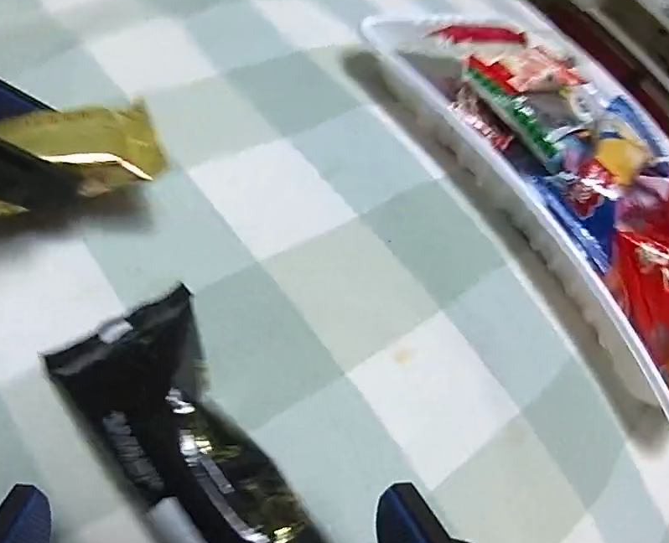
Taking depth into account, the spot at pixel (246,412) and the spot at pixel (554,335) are 6 inches apart.
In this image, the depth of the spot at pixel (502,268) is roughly 9 inches.
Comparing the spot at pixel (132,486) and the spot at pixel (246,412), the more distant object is the spot at pixel (246,412).
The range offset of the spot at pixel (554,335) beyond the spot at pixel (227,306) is 2 inches.
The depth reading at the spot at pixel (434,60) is 10 inches.
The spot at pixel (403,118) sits 11 inches from the camera.
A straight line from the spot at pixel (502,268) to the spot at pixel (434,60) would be 4 inches long.
